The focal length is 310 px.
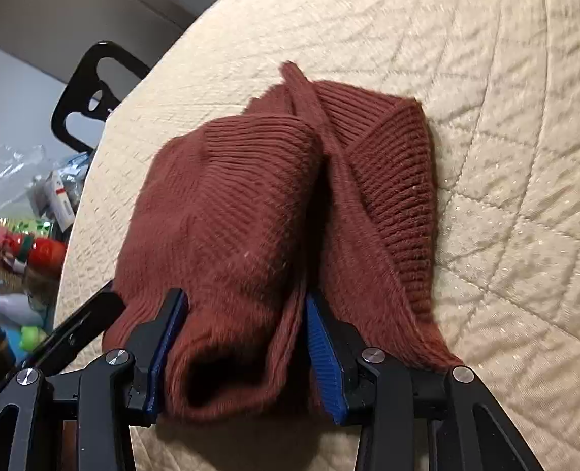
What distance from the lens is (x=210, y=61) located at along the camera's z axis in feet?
1.144

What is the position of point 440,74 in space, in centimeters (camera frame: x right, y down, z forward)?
(8.1, -8.0, 13.3)

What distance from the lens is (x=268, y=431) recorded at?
0.130 metres

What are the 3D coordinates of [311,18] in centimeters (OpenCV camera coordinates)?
(2.6, -19.2, 23.1)

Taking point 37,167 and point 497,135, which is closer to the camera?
point 497,135

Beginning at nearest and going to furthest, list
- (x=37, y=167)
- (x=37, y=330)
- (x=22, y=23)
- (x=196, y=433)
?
(x=196, y=433) < (x=37, y=330) < (x=37, y=167) < (x=22, y=23)

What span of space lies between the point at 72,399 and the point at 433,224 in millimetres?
134

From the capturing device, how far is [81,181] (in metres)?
0.604

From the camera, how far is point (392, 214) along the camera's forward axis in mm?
115

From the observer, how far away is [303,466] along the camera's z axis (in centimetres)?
11.2

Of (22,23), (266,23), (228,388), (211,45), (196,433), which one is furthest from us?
(22,23)

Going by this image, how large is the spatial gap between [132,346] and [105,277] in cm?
30.1

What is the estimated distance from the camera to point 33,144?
0.877 metres

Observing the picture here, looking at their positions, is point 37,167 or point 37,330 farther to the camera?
point 37,167

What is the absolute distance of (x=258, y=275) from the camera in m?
0.103

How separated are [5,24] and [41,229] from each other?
3.082ft

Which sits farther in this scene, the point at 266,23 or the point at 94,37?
the point at 94,37

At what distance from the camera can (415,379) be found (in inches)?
3.03

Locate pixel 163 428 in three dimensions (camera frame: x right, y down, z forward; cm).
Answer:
(-8.1, 13.6, 17.3)

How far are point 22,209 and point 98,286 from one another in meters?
0.476

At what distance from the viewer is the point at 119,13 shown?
2.644ft

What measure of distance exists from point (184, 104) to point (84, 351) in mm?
334

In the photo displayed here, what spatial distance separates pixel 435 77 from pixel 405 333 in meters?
0.124
